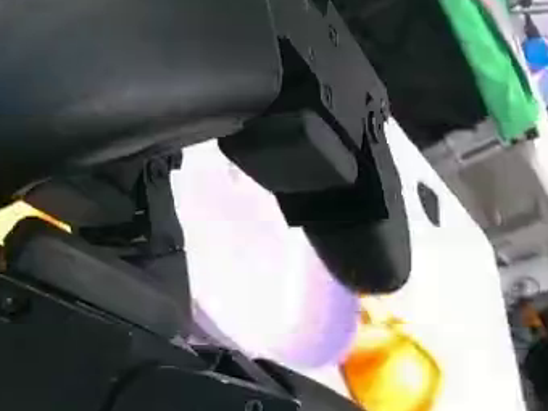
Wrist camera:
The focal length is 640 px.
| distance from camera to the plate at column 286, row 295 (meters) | 0.40 |
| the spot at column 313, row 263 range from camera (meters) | 0.45 |
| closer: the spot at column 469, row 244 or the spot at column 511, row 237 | spot at column 469, row 244 |
